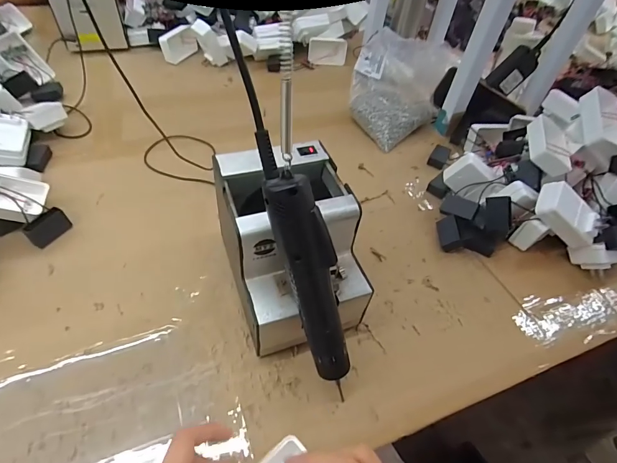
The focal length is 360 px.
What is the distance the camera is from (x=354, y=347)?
1.340 ft

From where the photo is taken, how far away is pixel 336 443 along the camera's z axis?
0.347 metres

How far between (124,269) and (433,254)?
413 mm

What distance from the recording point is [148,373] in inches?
14.60

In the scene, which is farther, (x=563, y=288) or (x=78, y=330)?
(x=563, y=288)

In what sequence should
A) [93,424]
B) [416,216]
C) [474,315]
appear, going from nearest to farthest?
[93,424], [474,315], [416,216]

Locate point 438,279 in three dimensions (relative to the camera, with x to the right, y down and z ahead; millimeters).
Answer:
(174, 64, 480)

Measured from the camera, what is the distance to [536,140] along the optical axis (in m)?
0.511

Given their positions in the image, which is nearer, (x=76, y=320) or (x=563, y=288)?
(x=76, y=320)

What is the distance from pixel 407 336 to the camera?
42.4 centimetres

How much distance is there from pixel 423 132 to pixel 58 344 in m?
0.666

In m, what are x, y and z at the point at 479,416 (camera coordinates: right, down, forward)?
(0.565, 0.613, 1.189)

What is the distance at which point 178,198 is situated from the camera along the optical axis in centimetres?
54.0

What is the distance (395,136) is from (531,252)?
0.978 ft

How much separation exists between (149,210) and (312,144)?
267 mm

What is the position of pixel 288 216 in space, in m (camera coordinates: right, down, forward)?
(-0.016, -0.012, 0.283)

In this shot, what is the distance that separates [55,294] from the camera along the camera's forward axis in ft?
1.372

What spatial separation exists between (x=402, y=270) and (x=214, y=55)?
2.079 ft

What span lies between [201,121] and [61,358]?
45.7 cm

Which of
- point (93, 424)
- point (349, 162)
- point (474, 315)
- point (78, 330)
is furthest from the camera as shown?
point (349, 162)

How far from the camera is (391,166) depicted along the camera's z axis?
0.637m

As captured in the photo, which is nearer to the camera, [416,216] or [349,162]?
[416,216]

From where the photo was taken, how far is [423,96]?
2.332ft
